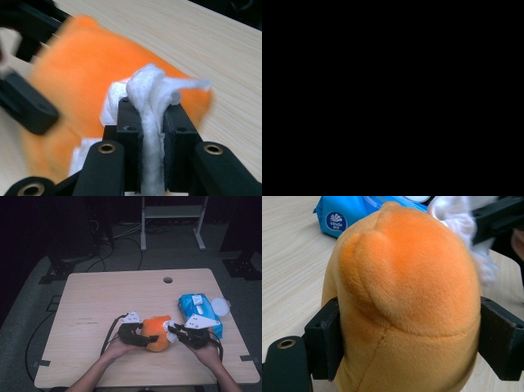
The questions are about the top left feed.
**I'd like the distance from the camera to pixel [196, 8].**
about 51.6 centimetres

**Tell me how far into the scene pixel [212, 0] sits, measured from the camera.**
about 150.9 centimetres

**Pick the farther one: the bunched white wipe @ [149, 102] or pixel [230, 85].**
pixel [230, 85]

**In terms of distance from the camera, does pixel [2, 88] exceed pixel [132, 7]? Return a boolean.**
false

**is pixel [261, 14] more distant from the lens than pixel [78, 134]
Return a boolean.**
true

